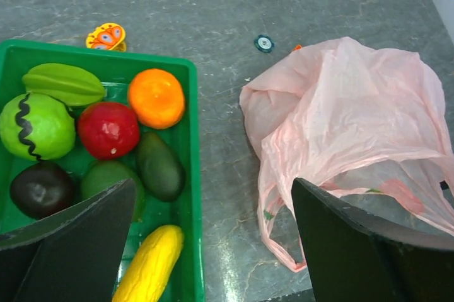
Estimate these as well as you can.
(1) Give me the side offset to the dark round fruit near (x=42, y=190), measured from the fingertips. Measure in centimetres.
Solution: left: 18.7 cm
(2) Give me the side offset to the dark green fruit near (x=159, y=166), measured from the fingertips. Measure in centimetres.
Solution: left: 6.8 cm
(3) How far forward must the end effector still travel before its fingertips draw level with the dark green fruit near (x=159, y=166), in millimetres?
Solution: 121 mm
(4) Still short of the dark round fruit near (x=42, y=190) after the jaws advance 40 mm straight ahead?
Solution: yes
